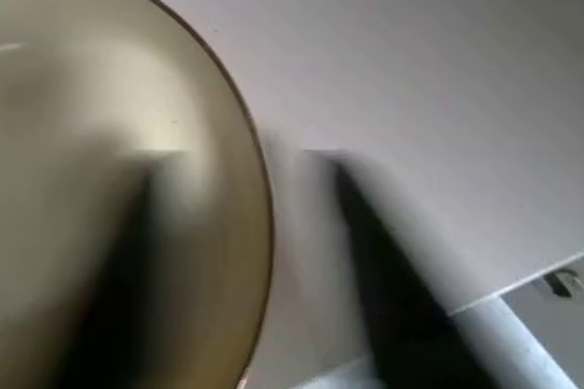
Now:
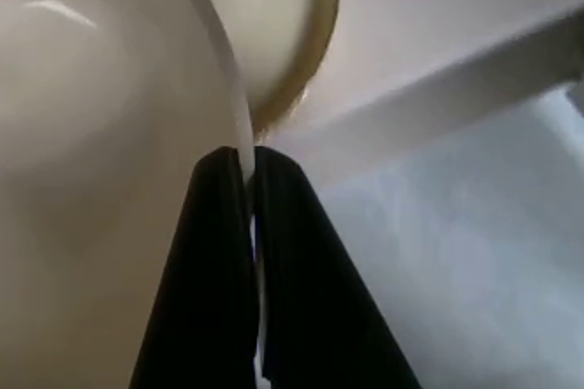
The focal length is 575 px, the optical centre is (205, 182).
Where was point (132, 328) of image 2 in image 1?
out of view
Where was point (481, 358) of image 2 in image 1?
out of view
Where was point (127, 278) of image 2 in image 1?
out of view
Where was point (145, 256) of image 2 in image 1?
out of view
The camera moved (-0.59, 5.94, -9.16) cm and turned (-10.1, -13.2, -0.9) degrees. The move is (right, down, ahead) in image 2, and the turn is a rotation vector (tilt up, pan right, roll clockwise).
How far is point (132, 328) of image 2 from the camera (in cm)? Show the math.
Match in image 1: out of view, so can't triangulate
Estimated depth ≈ 17.4 cm
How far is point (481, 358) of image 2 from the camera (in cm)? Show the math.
Match in image 1: out of view, so can't triangulate
Estimated depth ≈ 62.2 cm
